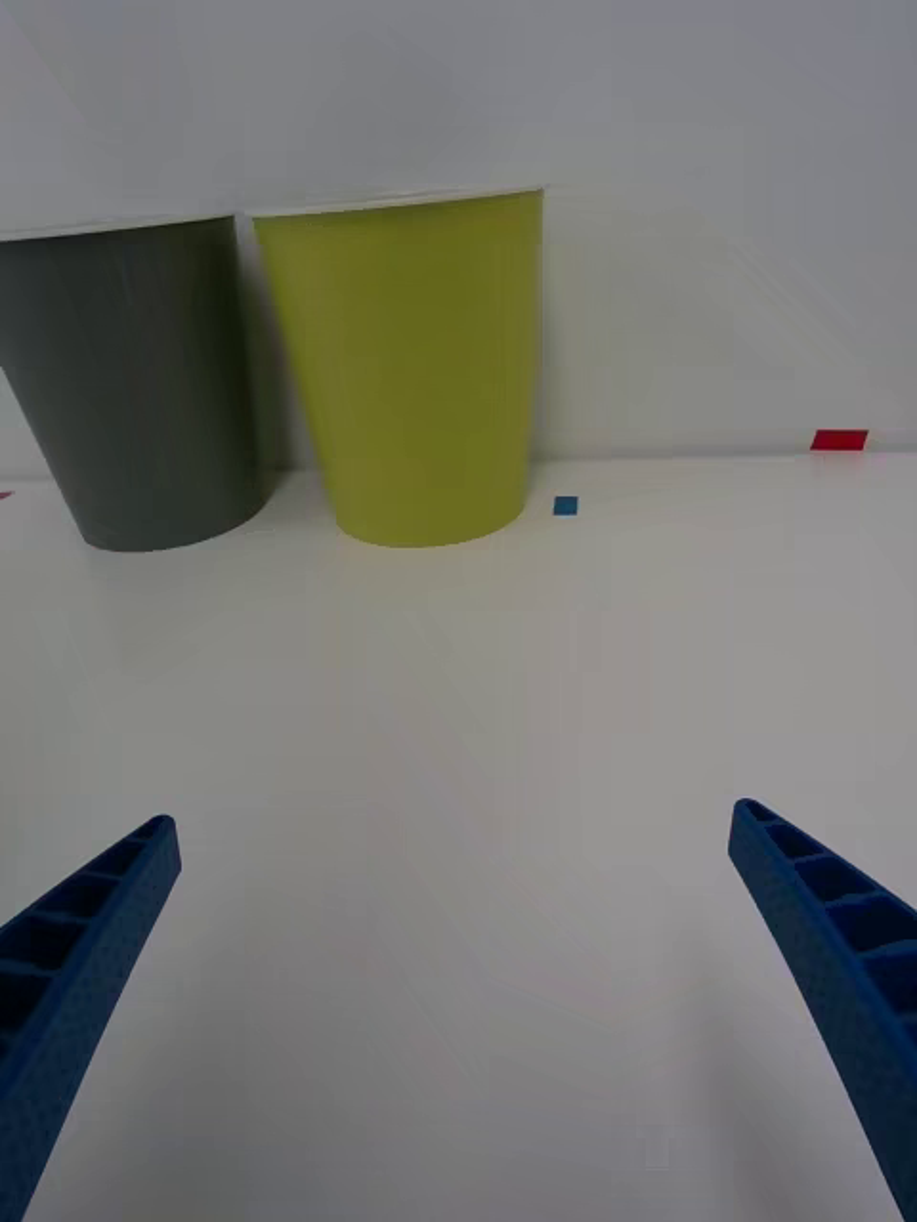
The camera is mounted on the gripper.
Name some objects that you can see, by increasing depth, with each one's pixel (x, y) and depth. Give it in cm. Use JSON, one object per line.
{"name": "yellow-green cup", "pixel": [411, 331], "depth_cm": 46.7}
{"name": "dark gray cup", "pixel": [123, 350], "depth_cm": 50.0}
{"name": "blue tape square", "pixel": [564, 505], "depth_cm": 60.9}
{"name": "red tape piece", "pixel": [826, 440], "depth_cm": 66.6}

